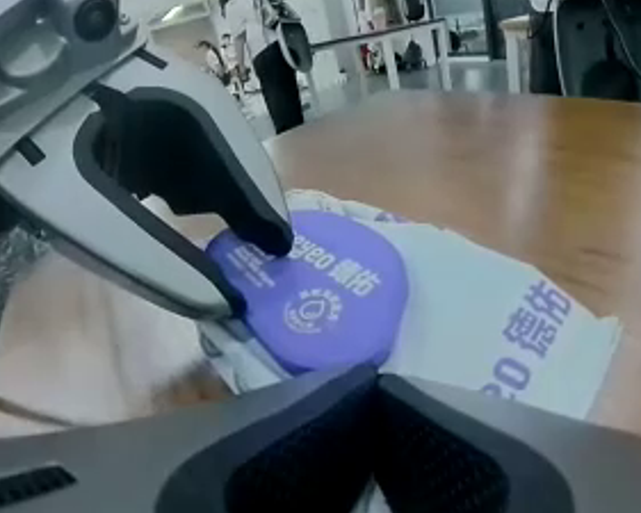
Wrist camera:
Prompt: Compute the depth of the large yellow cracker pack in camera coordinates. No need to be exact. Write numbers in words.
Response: not visible

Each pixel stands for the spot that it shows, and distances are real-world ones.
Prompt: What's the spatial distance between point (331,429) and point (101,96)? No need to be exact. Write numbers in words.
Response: fifteen centimetres

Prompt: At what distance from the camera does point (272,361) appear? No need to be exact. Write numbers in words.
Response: fourteen centimetres

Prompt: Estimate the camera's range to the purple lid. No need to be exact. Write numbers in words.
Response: fourteen centimetres

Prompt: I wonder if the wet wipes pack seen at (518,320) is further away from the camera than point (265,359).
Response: nope

